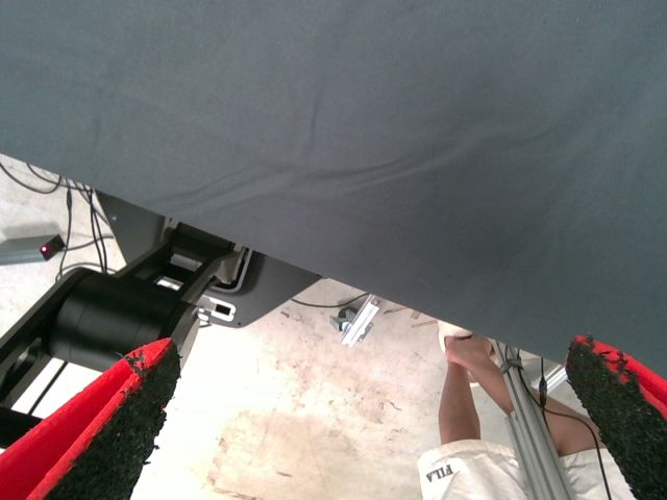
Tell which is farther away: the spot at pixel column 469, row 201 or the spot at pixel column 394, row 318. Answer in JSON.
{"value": "spot at pixel column 394, row 318"}
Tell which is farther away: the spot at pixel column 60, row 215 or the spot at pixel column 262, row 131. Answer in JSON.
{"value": "spot at pixel column 60, row 215"}
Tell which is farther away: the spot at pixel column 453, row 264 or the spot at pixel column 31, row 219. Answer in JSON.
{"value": "spot at pixel column 31, row 219"}
